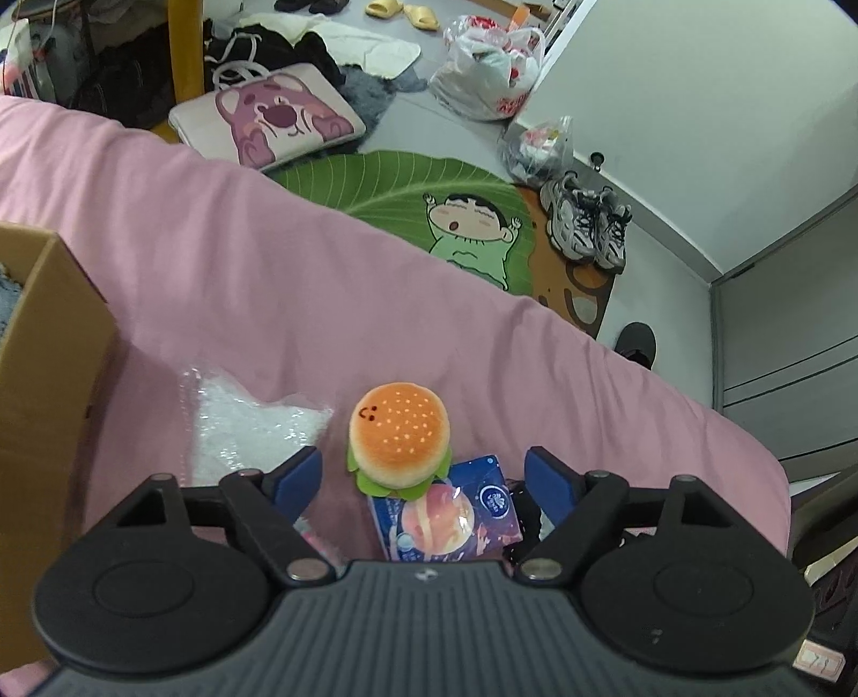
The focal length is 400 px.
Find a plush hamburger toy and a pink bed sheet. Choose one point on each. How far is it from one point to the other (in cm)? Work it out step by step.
Plush hamburger toy: at (400, 424), depth ≈ 17.5 cm
Pink bed sheet: at (213, 267), depth ≈ 19.4 cm
Offset in the image plane ≈ 13.2 cm
Depth offset = 19.4 - 17.5 = 1.9 cm
Total distance = √(offset in the image plane² + depth offset²) = √(13.2² + 1.9²) = 13.3 cm
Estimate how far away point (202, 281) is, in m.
0.19
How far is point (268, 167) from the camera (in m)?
0.66
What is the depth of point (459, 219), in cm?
82.2
